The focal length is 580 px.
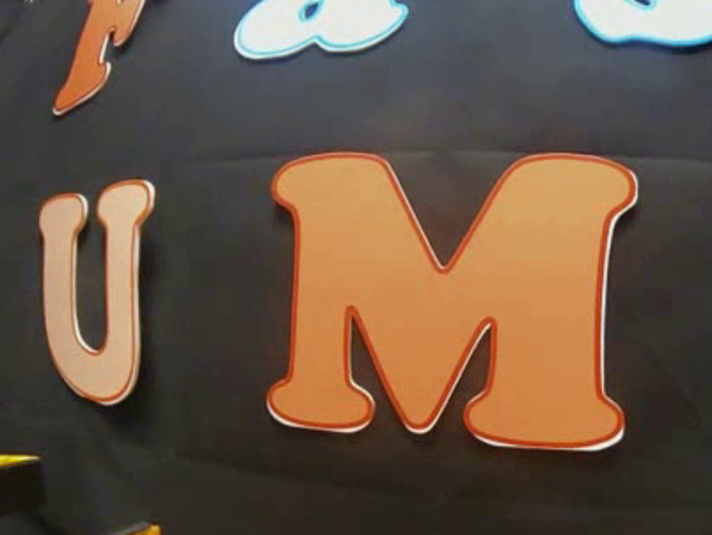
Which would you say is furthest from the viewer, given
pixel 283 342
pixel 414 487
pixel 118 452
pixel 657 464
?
pixel 118 452

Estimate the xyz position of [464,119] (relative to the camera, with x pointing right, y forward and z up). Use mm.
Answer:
(103, 555, 170)

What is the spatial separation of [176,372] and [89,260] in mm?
216

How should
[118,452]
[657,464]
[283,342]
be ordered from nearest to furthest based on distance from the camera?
1. [657,464]
2. [283,342]
3. [118,452]

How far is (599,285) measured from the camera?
1.598 feet

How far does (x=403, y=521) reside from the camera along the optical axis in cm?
54.4

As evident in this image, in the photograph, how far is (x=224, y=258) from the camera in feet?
2.074

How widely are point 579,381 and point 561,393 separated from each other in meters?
0.021

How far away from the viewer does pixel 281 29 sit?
0.661 metres

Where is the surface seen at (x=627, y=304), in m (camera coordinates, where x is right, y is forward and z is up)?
(0.246, 0.478, -0.037)

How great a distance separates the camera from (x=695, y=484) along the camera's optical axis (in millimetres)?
444

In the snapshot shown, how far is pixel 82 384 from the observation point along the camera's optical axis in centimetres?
69.0

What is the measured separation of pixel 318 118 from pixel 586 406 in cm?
44.0

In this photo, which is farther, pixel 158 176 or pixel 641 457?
pixel 158 176

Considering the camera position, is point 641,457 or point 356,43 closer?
point 641,457

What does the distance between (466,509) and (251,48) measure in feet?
2.142

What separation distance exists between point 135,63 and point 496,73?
20.29 inches

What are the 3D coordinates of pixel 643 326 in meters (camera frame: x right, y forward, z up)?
(0.261, 0.472, -0.059)

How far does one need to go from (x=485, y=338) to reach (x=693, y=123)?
318 mm

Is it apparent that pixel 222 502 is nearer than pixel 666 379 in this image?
No

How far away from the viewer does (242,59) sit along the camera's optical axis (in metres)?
0.672

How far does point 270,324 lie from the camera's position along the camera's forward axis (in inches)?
23.77

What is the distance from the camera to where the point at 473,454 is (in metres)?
0.519
